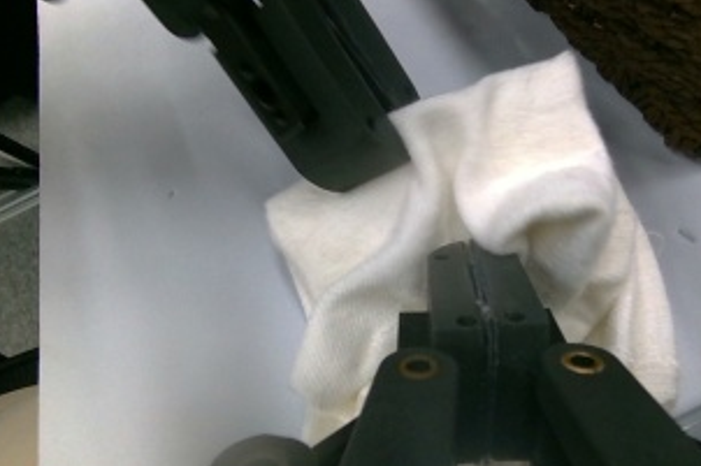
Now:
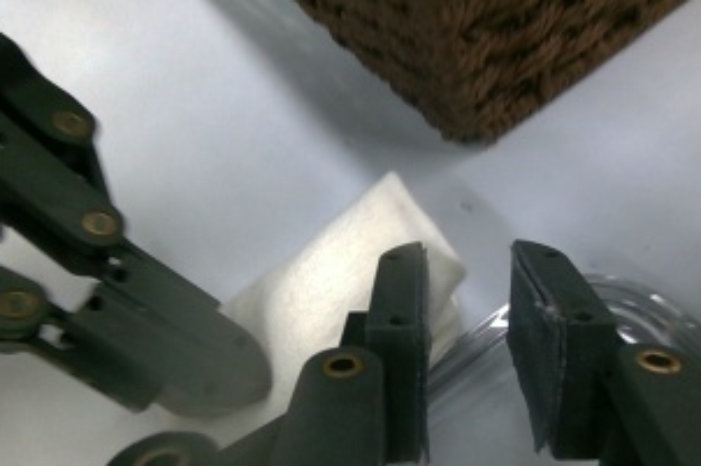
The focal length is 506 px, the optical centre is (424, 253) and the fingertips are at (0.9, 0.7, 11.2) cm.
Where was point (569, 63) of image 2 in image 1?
out of view
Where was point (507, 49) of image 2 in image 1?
out of view
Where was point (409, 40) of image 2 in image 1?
[677, 11]
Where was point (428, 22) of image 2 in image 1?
out of view
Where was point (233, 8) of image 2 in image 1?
out of view
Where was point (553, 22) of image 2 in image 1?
out of view
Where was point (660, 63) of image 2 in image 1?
out of view
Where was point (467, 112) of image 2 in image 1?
out of view
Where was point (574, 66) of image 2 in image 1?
out of view
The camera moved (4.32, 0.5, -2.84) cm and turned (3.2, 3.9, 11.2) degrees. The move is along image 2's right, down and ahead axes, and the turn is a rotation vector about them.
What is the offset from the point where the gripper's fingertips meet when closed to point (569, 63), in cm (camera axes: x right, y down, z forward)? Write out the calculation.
In image 1: out of view, so can't triangulate
Estimated depth ≈ 16.5 cm
Right of the camera = (x - centre x) * depth / focal length = (569 - 424) * 16.5 / 506 = 4.7 cm
Down from the camera = (y - centre y) * depth / focal length = (63 - 253) * 16.5 / 506 = -6.2 cm
From the fingertips = (right, down, depth) - fingertips = (4.7, -6.2, 16.5) - (0.9, 0.7, 11.2) = (3.8, -6.9, 5.3) cm
If I closed now, would that point be between the fingertips? no
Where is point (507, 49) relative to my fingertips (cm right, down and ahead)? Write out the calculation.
In image 1: out of view, so can't triangulate
Estimated depth ≈ 14.6 cm
Right of the camera = (x - centre x) * depth / focal length = (507 - 424) * 14.6 / 506 = 2.4 cm
Down from the camera = (y - centre y) * depth / focal length = (49 - 253) * 14.6 / 506 = -5.9 cm
From the fingertips = (right, down, depth) - fingertips = (2.4, -5.9, 14.6) - (0.9, 0.7, 11.2) = (1.5, -6.6, 3.4) cm
If I closed now, would that point be between the fingertips? no
